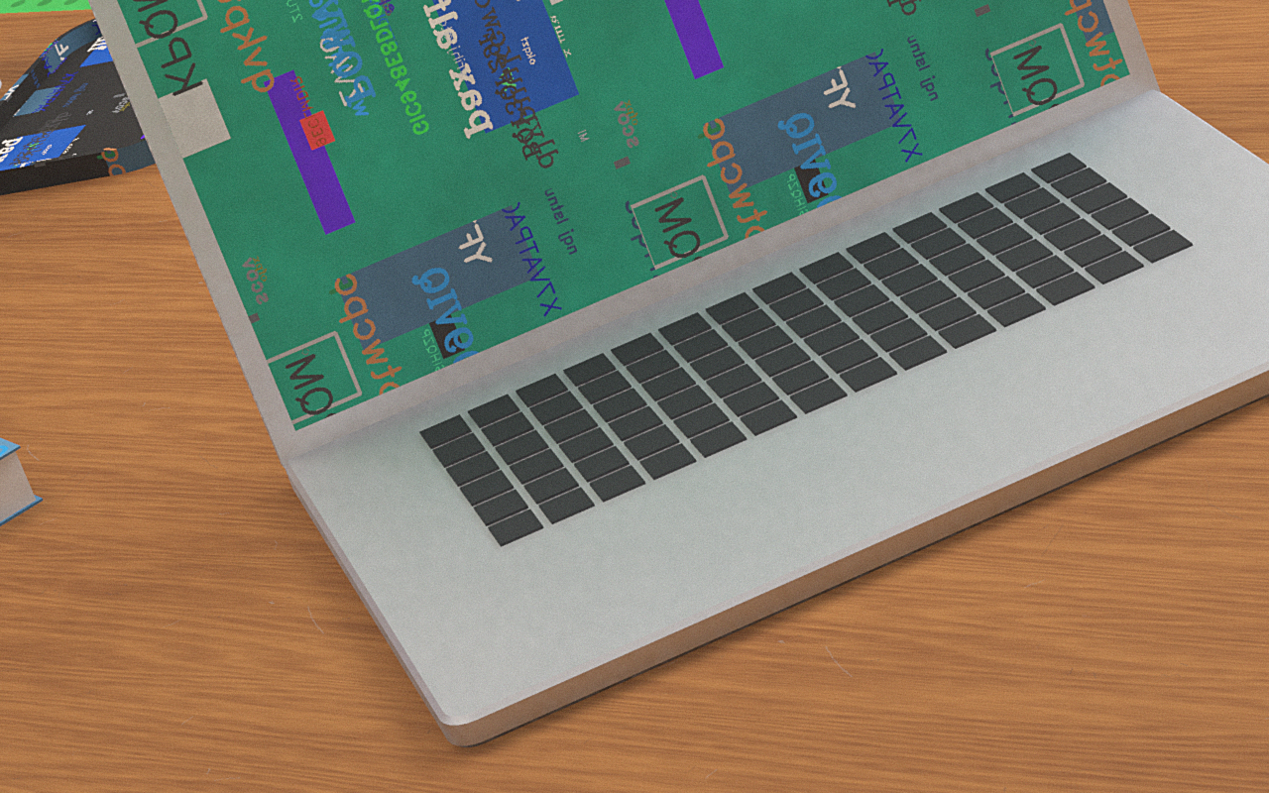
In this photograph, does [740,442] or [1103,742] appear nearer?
[1103,742]

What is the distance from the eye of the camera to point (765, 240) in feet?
5.12

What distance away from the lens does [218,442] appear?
1.59m

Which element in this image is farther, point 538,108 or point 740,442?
point 538,108

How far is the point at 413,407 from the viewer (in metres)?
1.54

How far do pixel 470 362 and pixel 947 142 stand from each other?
197 millimetres

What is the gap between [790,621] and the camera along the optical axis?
1.33 metres

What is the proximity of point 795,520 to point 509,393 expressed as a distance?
0.19m

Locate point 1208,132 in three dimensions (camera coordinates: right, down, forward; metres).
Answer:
(0.210, -0.097, 1.534)

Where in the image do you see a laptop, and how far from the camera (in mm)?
(686, 294), 1551 mm

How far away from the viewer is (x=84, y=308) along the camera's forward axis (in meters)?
1.76

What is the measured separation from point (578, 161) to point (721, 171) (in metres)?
0.05

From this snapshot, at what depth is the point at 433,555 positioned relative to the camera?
142.6 centimetres

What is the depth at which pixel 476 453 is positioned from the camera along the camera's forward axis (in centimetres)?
148.6

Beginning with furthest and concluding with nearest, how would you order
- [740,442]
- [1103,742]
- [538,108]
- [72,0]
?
[72,0] → [538,108] → [740,442] → [1103,742]

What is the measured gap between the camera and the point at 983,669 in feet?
4.17

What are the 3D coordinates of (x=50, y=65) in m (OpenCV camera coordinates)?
(-0.283, -0.160, 2.032)

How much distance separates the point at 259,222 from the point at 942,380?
0.26 metres
